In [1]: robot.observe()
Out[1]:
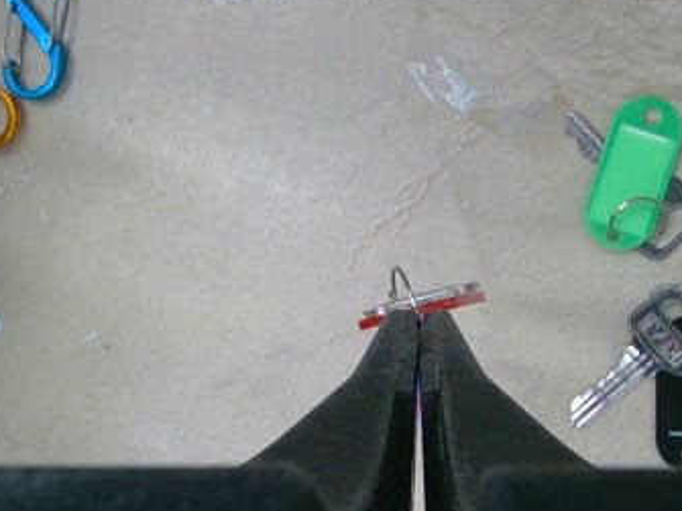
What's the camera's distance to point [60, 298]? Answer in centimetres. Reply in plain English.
It's about 29.3 cm away.
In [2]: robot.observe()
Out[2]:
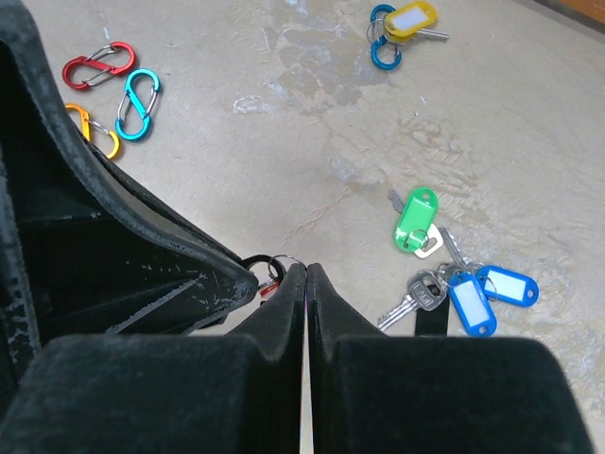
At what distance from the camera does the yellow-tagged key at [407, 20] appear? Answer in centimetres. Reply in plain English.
Approximately 27.0 cm.
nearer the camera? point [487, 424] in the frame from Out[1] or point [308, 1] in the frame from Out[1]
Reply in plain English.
It looks like point [487, 424] in the frame from Out[1] is nearer.
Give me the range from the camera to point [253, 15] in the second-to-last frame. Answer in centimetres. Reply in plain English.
Its depth is about 27.3 cm.
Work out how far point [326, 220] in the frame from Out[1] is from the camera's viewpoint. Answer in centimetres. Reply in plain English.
The depth is 26.7 cm.
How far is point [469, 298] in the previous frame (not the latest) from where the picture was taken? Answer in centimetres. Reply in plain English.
Close to 25.6 cm.
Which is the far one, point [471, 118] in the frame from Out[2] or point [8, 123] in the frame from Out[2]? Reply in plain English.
The farther one is point [471, 118] in the frame from Out[2].
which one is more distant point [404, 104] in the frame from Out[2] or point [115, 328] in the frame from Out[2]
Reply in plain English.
My answer is point [404, 104] in the frame from Out[2].
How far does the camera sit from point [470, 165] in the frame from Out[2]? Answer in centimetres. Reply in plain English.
Around 27.2 cm.
